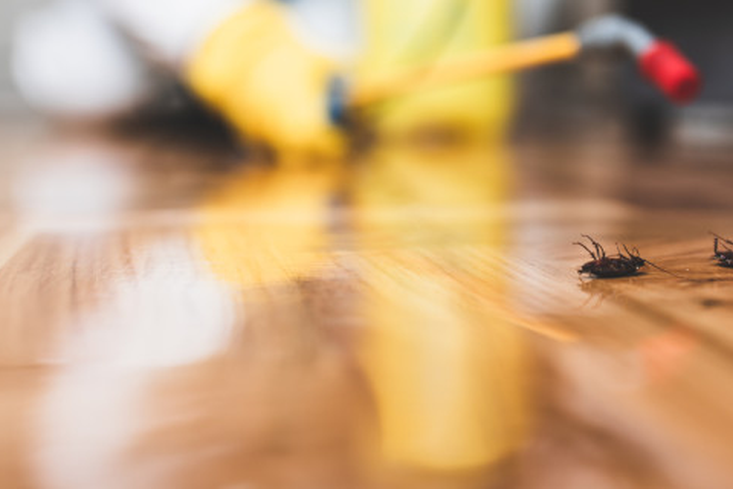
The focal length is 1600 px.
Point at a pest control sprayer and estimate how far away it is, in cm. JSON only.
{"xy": [533, 55], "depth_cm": 124.0}
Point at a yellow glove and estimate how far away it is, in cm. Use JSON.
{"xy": [268, 83], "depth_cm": 132.1}
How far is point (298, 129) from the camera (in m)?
1.284
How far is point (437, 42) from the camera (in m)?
1.488
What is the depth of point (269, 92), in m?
1.312
